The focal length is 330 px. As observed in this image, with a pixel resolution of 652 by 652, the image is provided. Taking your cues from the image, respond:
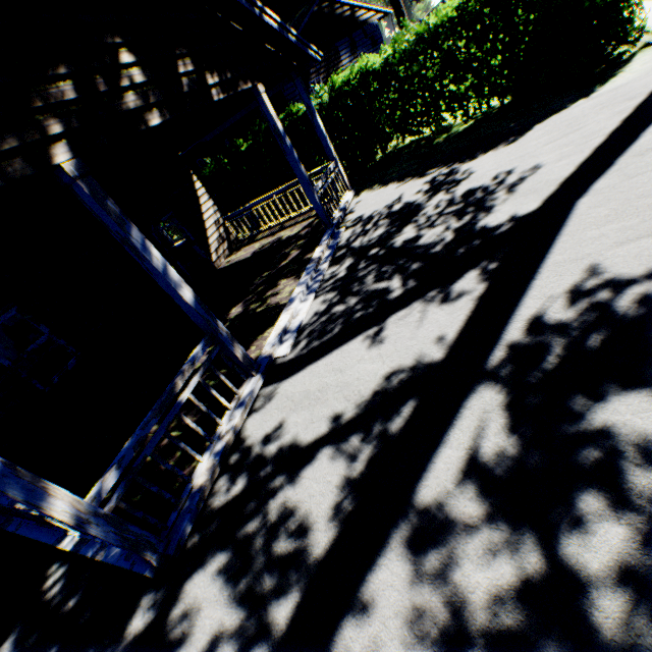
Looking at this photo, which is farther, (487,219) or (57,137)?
(487,219)

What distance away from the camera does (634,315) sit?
310 centimetres

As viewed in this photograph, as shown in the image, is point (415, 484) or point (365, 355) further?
point (365, 355)

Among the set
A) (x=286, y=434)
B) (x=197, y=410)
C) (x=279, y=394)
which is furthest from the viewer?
(x=197, y=410)

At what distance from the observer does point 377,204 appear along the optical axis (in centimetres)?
880

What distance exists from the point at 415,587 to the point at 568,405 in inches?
75.7

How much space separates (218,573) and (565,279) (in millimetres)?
4906

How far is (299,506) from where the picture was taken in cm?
331

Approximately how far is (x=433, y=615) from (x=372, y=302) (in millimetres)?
3984

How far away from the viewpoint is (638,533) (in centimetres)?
205

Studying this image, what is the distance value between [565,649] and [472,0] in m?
11.9

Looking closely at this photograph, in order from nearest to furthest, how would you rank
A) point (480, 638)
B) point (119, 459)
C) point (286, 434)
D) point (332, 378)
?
point (480, 638)
point (119, 459)
point (286, 434)
point (332, 378)

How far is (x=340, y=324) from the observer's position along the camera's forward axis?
5.38 meters

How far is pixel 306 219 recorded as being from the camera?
35.1 feet

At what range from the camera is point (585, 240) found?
13.5 feet

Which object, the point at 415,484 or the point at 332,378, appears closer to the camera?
the point at 415,484

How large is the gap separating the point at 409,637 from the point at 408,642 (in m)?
0.03

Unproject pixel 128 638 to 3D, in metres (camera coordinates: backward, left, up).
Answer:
(-3.15, 1.91, -3.02)

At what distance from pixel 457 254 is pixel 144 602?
5.97 metres

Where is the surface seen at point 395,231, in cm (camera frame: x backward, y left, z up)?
(-698, -150, 202)

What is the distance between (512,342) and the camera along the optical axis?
3.52m

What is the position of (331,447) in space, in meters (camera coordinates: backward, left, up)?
(-3.65, -0.06, -1.36)

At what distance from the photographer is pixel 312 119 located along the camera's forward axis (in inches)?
364
